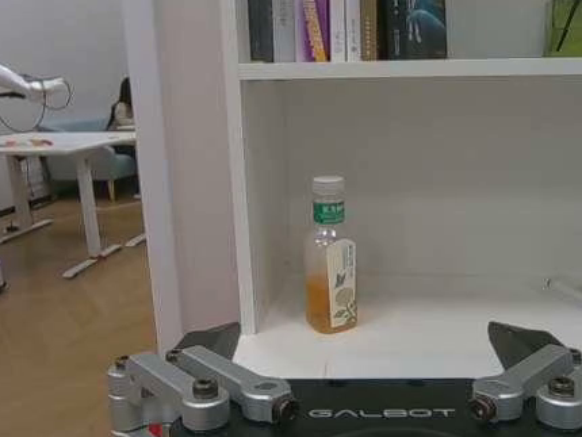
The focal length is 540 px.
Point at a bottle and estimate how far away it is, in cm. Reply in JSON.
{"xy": [330, 253], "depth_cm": 67.3}
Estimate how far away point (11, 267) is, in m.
3.275
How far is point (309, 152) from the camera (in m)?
0.880
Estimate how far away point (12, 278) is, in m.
3.090
